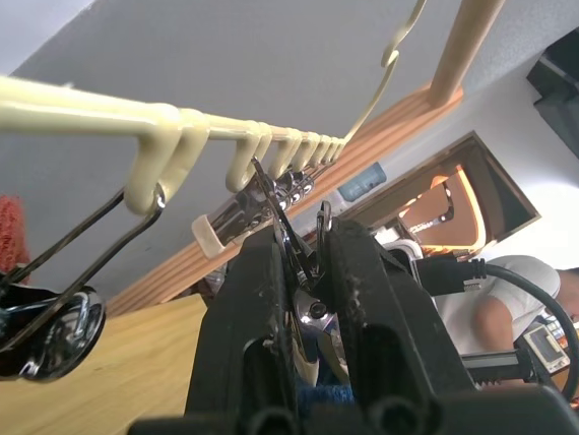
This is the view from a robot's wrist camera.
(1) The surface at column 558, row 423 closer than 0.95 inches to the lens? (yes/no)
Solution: no
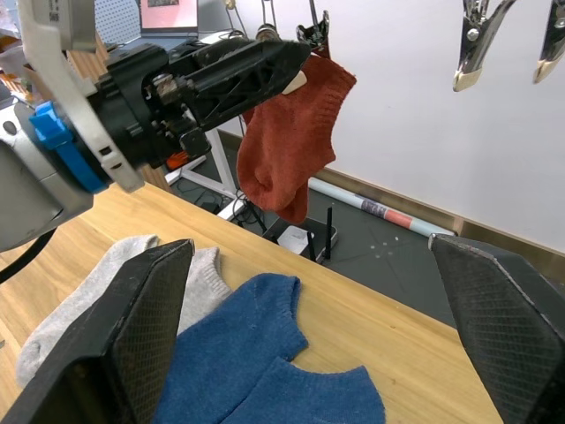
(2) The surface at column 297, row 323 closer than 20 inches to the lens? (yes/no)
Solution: yes
